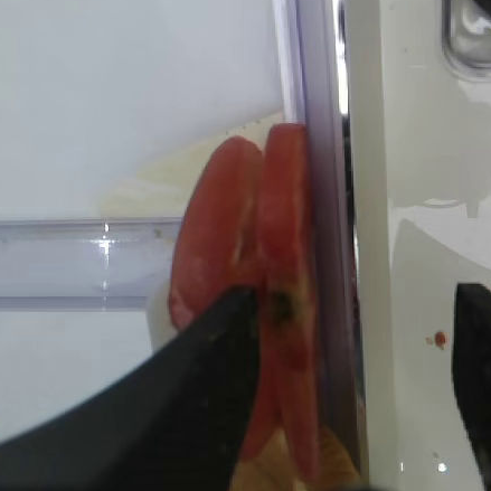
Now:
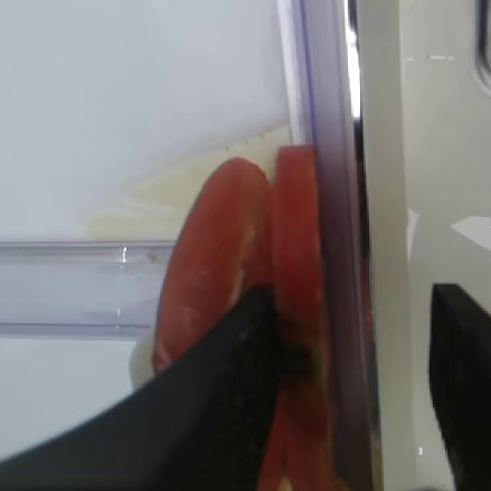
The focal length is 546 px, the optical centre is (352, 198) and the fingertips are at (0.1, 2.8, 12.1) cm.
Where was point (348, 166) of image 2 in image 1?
[336, 146]
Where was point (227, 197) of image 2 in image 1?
[229, 169]
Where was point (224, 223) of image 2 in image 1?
[227, 191]
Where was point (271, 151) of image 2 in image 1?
[266, 134]
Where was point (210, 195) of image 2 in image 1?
[219, 165]
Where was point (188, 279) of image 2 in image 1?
[198, 237]
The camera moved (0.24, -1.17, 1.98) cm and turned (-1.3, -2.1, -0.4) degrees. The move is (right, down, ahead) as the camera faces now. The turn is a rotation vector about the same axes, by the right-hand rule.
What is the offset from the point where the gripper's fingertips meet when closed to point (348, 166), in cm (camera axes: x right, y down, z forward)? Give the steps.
Match in image 1: (336, 146)
Lens distortion: small
Without the rotation = (336, 146) rotated by (1.3, 2.1, 0.4) degrees = (356, 133)
Disparity in y = 133 - 166 = -33 px
Pixels from centre = 133 - 198 = -65 px
Depth = (focal length * move down - pixels from centre * move ahead) / disparity = (546 * (-1.17) - (-65) * 1.98) / (-33) = (-638.82 - (-128.7)) / (-33) = -510.12 / (-33) = 15.5 cm
Right of the camera = (x - centre x) * depth / focal length = (348 - 352) * 15.5 / 546 = -0.1 cm
Down from the camera = (y - centre y) * depth / focal length = (166 - 198) * 15.5 / 546 = -0.9 cm
Offset = (right, down, depth) - fingertips = (-0.1, -0.9, 15.5) - (0.1, 2.8, 12.1) = (-0.2, -3.7, 3.4) cm
Is that point where the fingertips would close? no
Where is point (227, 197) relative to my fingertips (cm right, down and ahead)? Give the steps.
Match in image 1: (229, 169)
Lens distortion: small
Without the rotation = (229, 169) rotated by (1.3, 2.1, 0.4) degrees = (250, 156)
Disparity in y = 156 - 197 = -41 px
Pixels from centre = 156 - 198 = -42 px
Depth = (focal length * move down - pixels from centre * move ahead) / disparity = (546 * (-1.17) - (-42) * 1.98) / (-41) = (-638.82 - (-83.16)) / (-41) = -555.66 / (-41) = 13.6 cm
Right of the camera = (x - centre x) * depth / focal length = (227 - 352) * 13.6 / 546 = -3.1 cm
Down from the camera = (y - centre y) * depth / focal length = (197 - 198) * 13.6 / 546 = 0.0 cm
Offset = (right, down, depth) - fingertips = (-3.1, 0.0, 13.6) - (0.1, 2.8, 12.1) = (-3.2, -2.8, 1.5) cm
Is that point where the fingertips would close? no
